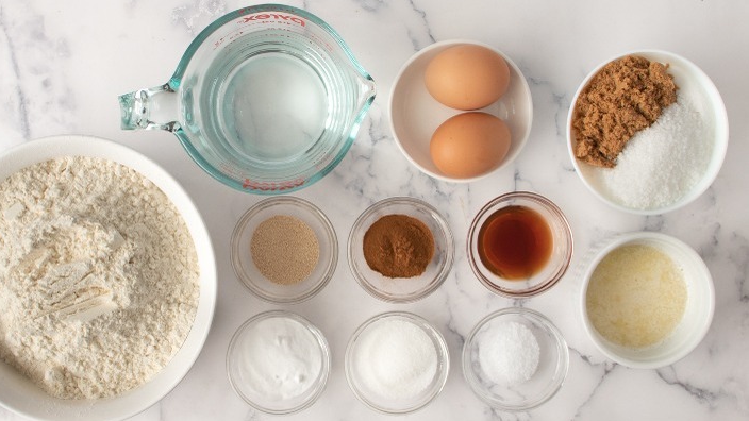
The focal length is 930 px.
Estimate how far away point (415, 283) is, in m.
0.693
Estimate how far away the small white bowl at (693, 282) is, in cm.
66.8
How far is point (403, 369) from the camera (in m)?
0.688
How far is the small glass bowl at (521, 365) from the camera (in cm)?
69.3
